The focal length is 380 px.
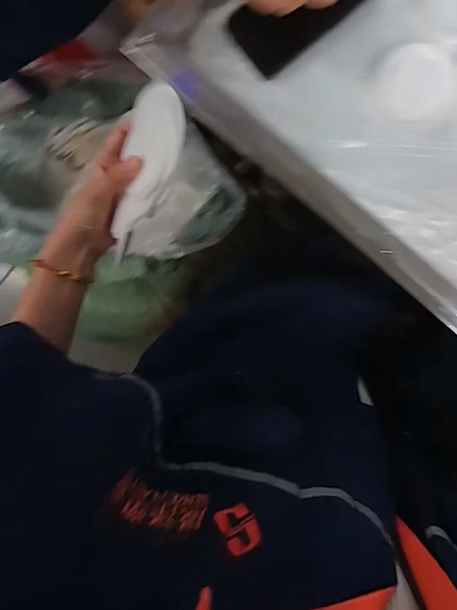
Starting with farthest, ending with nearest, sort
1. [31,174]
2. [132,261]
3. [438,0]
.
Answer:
[31,174] → [132,261] → [438,0]

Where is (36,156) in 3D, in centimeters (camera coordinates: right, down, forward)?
(-36.7, -29.9, 74.2)

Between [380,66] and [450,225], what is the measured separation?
0.172 meters

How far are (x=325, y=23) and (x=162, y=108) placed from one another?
0.643 ft

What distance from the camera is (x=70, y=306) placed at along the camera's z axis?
394 mm

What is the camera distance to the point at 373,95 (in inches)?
13.11

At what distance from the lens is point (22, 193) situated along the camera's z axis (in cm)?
74.9

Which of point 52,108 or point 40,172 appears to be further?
point 40,172

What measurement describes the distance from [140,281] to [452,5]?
609mm

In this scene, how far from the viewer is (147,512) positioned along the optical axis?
8.02 inches

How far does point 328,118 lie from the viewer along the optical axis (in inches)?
13.32

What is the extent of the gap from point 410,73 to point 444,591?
0.400 metres

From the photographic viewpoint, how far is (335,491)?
0.235 meters

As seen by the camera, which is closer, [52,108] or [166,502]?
[166,502]

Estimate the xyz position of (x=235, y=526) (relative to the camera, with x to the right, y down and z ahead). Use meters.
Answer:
(0.006, 0.106, 0.206)

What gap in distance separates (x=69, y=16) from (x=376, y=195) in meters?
0.587

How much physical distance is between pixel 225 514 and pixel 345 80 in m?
0.365

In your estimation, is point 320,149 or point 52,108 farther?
point 52,108

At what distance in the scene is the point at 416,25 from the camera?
1.031ft

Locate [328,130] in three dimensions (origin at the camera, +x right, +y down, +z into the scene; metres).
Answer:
(0.098, -0.174, 0.340)

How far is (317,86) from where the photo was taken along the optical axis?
1.104ft

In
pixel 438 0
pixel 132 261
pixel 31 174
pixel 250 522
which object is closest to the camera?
pixel 250 522

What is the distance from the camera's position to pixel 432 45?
31.6 centimetres
